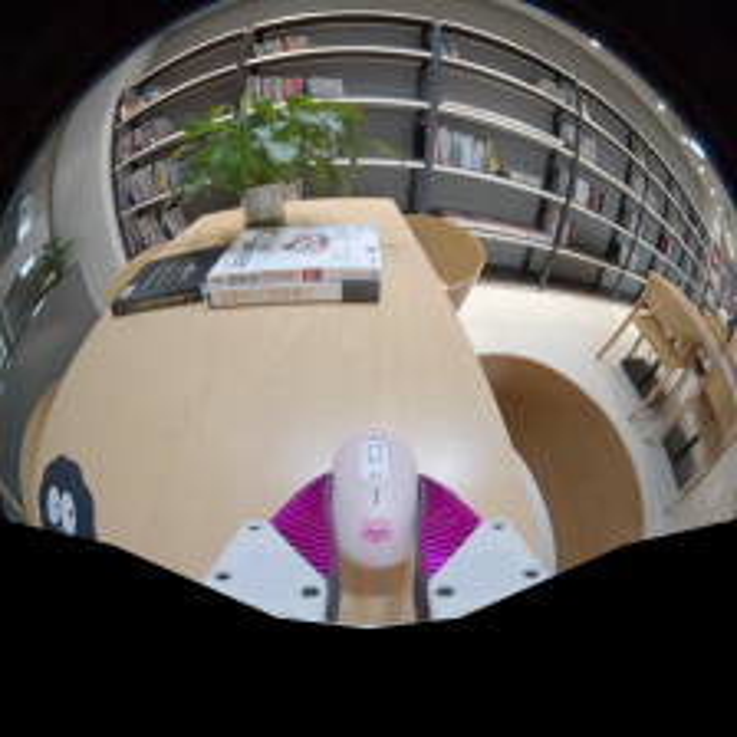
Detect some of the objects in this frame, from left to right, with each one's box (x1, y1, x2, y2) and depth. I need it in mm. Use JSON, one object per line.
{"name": "black book", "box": [112, 247, 227, 316], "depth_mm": 413}
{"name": "white book", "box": [204, 224, 382, 286], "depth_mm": 420}
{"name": "white book", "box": [207, 280, 382, 306], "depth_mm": 398}
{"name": "wooden chair", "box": [405, 214, 487, 309], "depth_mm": 737}
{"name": "wooden chair", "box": [480, 355, 645, 572], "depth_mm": 301}

